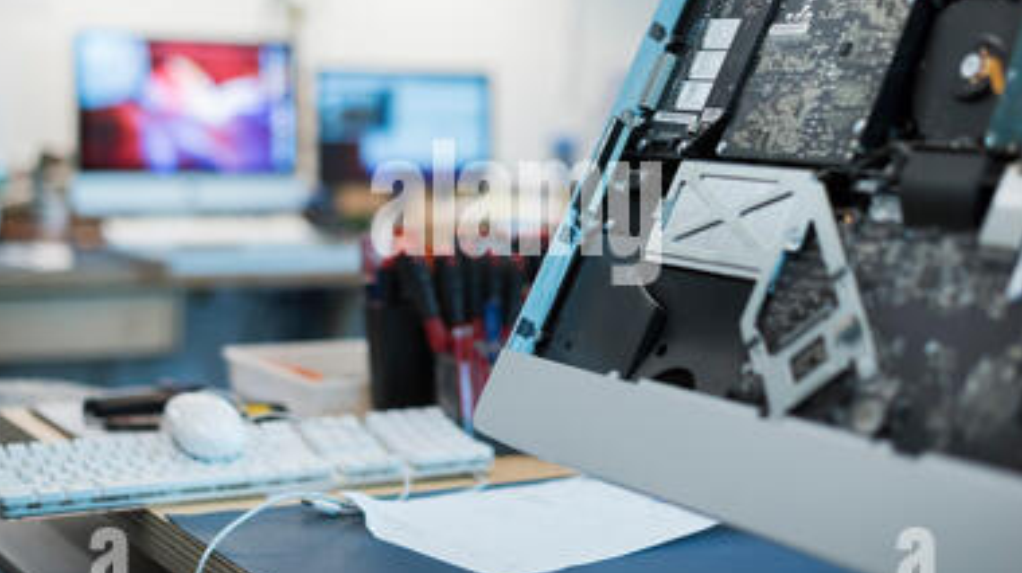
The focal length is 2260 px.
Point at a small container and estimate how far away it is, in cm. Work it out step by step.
Position in the image: (302, 375)
Opposite edges: (229, 369), (367, 380)
Size in the image = sqrt((367 - 229)^2 + (380 - 369)^2) = 138 px
Real size: about 13.1 cm
Distance = focal length * real size / size in the image = 2260 * 13.1 / 138 = 214.5 cm
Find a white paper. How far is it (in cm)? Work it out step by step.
Position in the image: (528, 525)
Opposite edges: (367, 525), (714, 523)
Size in the image = sqrt((714 - 367)^2 + (525 - 523)^2) = 347 px
Real size: about 27.1 cm
Distance = focal length * real size / size in the image = 2260 * 27.1 / 347 = 176.5 cm
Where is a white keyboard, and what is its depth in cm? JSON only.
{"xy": [251, 472], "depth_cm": 184.2}
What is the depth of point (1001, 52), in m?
1.57
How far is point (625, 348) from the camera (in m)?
1.67
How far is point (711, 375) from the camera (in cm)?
163.5
